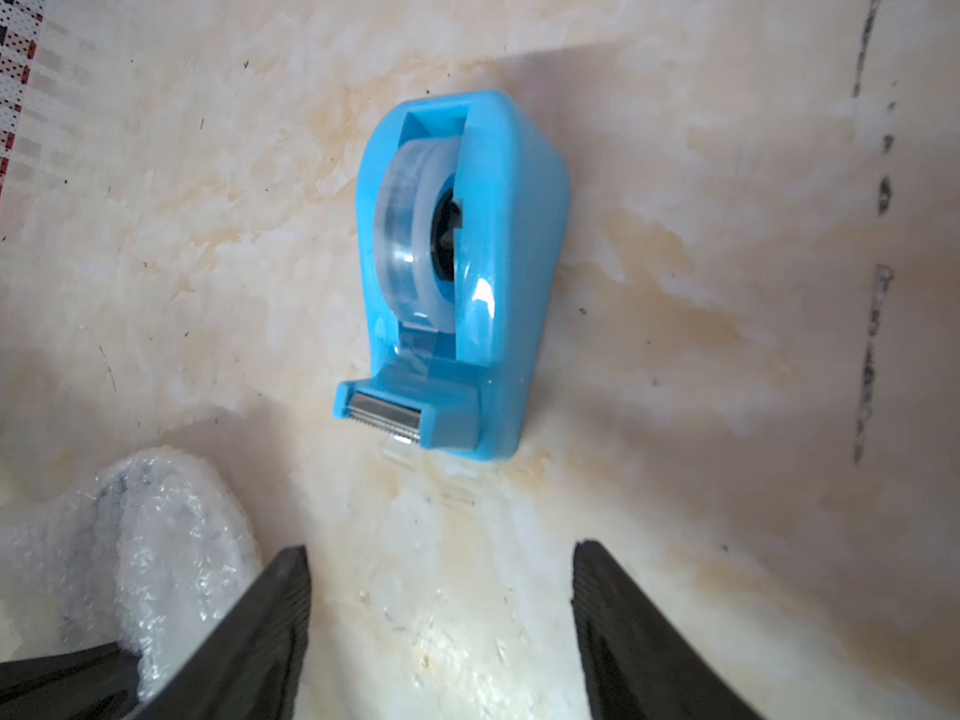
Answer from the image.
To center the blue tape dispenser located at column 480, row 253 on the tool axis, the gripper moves 12 millimeters to the right and 55 millimeters up.
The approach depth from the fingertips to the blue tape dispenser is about 48 millimeters.
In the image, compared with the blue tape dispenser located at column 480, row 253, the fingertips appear lower.
